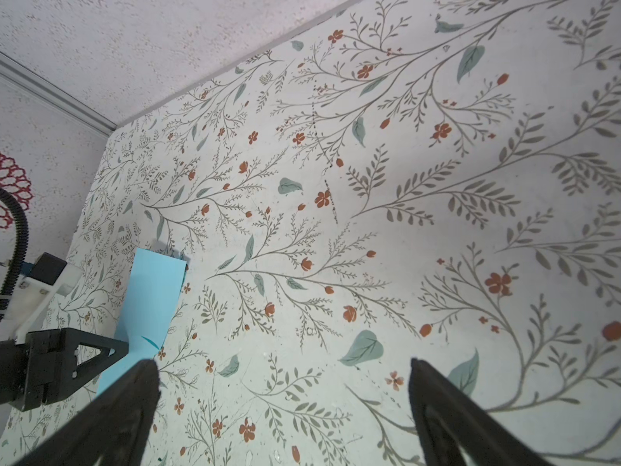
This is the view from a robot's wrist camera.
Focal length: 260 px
Point (66, 418) is more remote from the camera than point (431, 291) by 6.4 in.
From the lens, point (151, 229) is about 15.1 in away.
From the camera's viewpoint, the closer of point (488, 18) and point (19, 56) is point (488, 18).
Point (66, 418) and point (151, 229) sit about 11.1 in from each other.
Looking through the camera, point (176, 293) is about 12.3 in away.
From the lens, point (212, 237) is about 12.3 in away.
